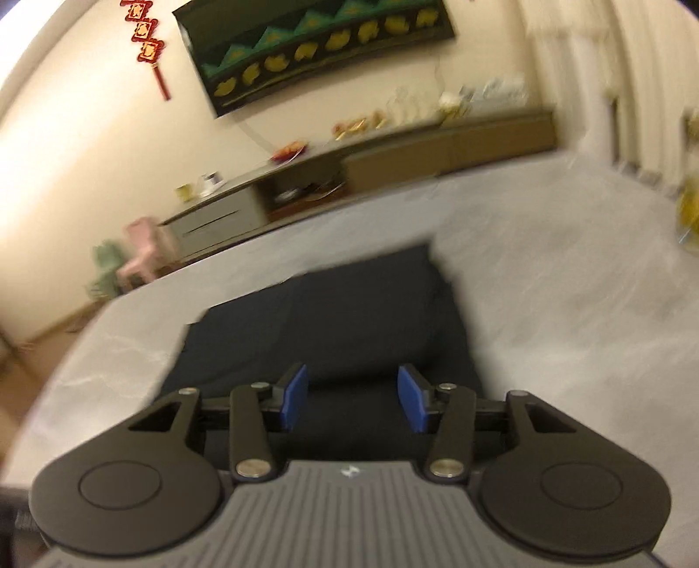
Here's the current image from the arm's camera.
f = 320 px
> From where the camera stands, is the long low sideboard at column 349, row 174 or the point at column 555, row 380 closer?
point at column 555, row 380
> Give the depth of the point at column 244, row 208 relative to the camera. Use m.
1.72
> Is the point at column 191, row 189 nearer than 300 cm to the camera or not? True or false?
True
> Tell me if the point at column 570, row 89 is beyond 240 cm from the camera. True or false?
False
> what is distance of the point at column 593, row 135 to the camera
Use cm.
131
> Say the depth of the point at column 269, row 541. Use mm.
40
